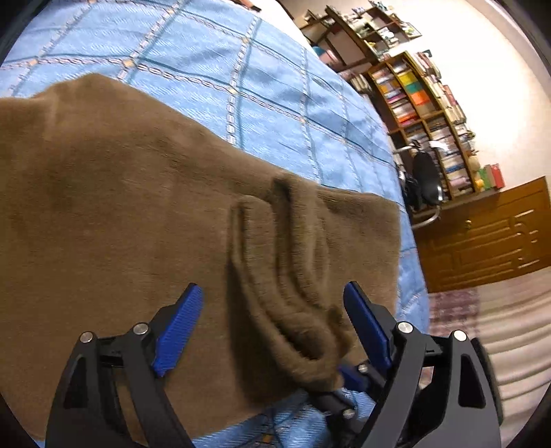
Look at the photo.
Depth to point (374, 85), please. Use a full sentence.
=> Point (374, 85) is at a depth of 69.8 in.
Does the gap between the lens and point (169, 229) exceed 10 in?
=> no
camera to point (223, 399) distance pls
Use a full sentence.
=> The picture puts point (223, 399) at a depth of 4.2 in.
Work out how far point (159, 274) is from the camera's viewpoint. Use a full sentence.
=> Point (159, 274) appears at a camera distance of 4.2 in.
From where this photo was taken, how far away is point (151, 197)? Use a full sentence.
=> The camera is separated from point (151, 197) by 4.4 in.
